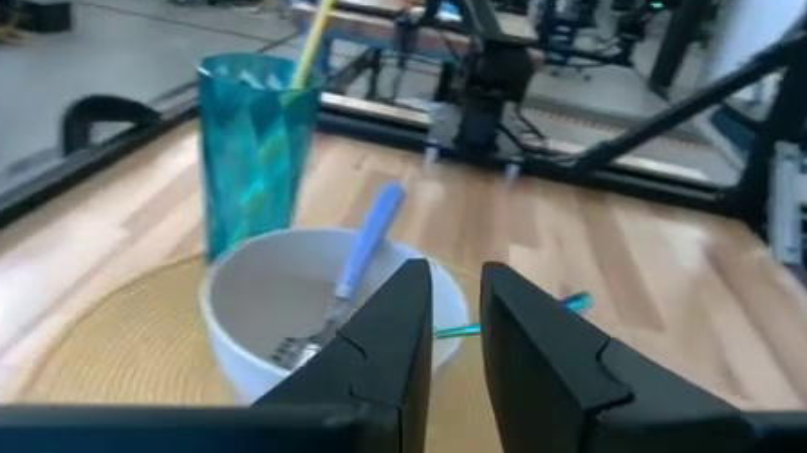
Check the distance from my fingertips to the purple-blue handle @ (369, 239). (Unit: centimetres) 29.3cm
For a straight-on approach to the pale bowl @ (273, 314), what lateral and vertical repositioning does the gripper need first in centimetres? left by 10.2cm; down by 15.1cm
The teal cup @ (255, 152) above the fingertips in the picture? yes
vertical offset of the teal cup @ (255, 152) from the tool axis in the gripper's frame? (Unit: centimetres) down by 5.9cm
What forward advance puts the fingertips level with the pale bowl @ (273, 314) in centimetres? 23.7cm
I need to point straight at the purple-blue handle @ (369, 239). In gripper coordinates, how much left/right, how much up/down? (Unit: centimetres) left by 4.1cm; down by 11.0cm
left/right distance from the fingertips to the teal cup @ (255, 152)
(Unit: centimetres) left by 12.2cm
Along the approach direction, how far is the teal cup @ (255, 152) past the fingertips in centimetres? 30.2cm
